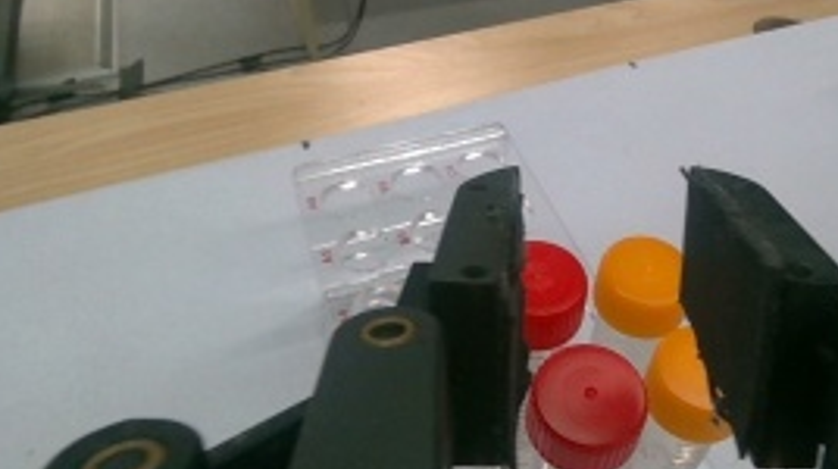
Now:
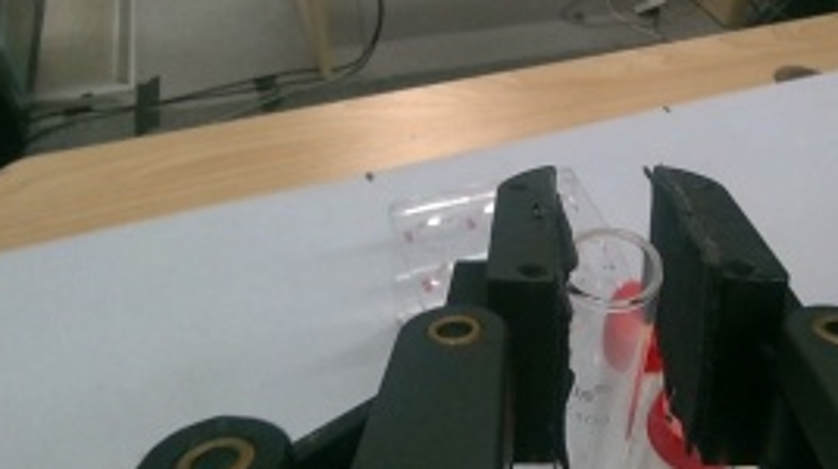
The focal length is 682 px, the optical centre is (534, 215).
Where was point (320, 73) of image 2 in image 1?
[306, 51]
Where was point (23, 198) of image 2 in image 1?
out of view
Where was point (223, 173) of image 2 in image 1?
[154, 147]
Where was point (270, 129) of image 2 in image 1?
[208, 99]
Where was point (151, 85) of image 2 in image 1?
[134, 69]
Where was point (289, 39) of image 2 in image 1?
[274, 17]
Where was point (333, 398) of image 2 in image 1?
[249, 384]
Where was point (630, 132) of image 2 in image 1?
[591, 90]
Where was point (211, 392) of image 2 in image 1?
[116, 381]
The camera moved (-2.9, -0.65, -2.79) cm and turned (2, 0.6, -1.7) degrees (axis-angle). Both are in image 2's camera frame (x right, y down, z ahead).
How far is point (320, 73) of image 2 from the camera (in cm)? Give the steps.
Match in image 1: (306, 51)
Lens distortion: small
Corrected for the turn = (306, 51) rotated by (-2, -0.6, 1.7) degrees = (304, 69)
Parallax in x = 304 - 320 = -16 px
Pixels from centre = 304 - 534 = -230 px
Depth = (focal length × move right - pixels from centre × move ahead) / parallax = (682 × (-2.9) - (-230) × (-2.79)) / (-16) = (-1977.8 - 641.7) / (-16) = -2619.5 / (-16) = 163.7 cm
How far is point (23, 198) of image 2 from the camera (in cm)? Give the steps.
Match in image 1: out of view, so can't triangulate
Depth ≈ 37.3 cm
